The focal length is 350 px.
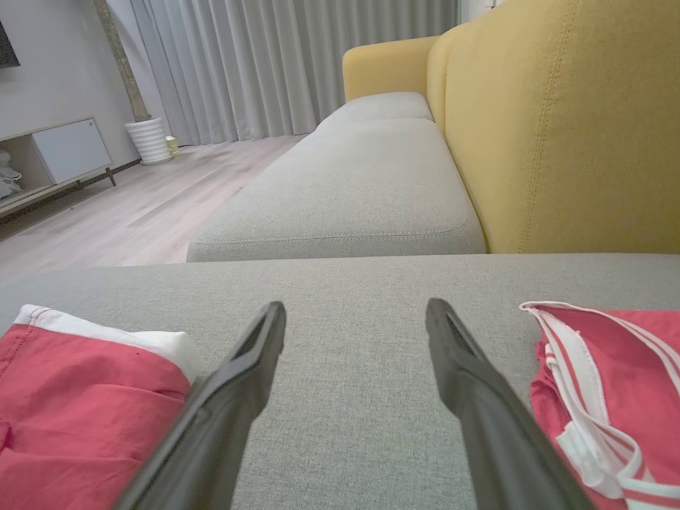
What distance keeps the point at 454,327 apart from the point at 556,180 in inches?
18.07

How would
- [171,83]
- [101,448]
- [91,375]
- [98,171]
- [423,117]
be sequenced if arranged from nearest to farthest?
[101,448], [91,375], [423,117], [98,171], [171,83]

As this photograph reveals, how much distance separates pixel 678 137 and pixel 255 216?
0.637 metres

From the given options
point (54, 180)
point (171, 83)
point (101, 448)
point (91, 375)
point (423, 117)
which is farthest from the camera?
point (171, 83)

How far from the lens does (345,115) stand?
72.25 inches

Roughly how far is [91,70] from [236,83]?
4.162 ft

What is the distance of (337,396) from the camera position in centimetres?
23.9

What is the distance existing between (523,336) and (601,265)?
0.593ft

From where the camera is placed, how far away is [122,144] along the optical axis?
128.40 inches

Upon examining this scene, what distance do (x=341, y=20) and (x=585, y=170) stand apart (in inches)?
139.80

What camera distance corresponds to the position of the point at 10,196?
217.1 cm

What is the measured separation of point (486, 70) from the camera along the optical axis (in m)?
0.679

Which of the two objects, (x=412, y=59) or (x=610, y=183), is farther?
(x=412, y=59)

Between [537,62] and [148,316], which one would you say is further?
[537,62]

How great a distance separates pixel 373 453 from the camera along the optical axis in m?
0.200

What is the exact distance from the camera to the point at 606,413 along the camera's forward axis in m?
0.178

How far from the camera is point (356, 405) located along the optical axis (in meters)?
0.230

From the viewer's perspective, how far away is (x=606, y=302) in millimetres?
300

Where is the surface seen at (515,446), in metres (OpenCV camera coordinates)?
(0.032, 0.035, 0.060)

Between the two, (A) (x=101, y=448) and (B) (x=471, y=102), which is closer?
(A) (x=101, y=448)

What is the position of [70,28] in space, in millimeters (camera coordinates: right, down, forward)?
(-2094, -1760, 2805)

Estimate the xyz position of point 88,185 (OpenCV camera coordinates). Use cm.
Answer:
(-205.2, -56.8, 292.7)

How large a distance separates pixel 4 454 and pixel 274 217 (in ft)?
1.716
